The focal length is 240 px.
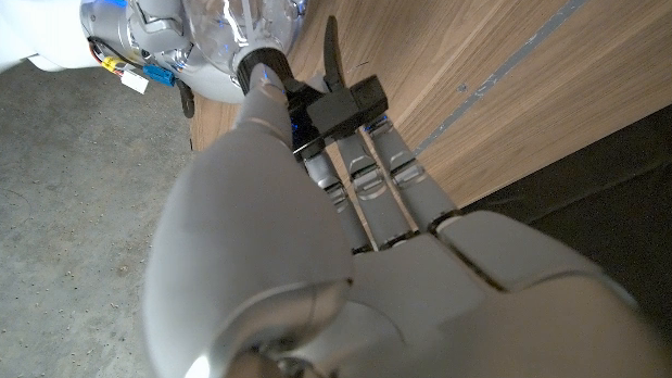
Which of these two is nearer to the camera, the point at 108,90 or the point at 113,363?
the point at 113,363

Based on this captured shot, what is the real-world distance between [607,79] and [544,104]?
7.1 centimetres

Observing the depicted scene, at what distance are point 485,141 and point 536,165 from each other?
0.149m

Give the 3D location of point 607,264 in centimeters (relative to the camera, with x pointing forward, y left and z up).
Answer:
(42.9, -46.3, -11.9)

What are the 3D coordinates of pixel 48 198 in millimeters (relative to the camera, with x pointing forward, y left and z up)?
(644, 807, -24)

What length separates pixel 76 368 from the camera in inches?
21.16

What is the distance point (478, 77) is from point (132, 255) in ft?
2.990

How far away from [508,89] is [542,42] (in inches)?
2.74

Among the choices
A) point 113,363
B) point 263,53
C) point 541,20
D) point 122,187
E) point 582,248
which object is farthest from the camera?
point 122,187

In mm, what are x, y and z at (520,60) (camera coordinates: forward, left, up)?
(367, -266, 171)

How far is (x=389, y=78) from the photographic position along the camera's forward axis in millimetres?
407

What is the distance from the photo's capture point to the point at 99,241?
2.125 feet

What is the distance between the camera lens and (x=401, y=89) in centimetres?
42.1

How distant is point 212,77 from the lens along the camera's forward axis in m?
0.226

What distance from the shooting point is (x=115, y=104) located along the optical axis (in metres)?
0.803

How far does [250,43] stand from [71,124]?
0.962 metres

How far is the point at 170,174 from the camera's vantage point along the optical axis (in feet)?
2.575

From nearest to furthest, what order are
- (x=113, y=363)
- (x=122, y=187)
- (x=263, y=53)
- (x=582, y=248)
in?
1. (x=263, y=53)
2. (x=582, y=248)
3. (x=113, y=363)
4. (x=122, y=187)

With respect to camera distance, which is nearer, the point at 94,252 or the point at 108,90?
the point at 94,252

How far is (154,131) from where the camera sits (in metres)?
0.817

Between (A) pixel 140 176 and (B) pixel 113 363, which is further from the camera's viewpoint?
(A) pixel 140 176

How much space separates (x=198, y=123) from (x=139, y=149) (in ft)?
1.422

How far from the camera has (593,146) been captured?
1.578ft
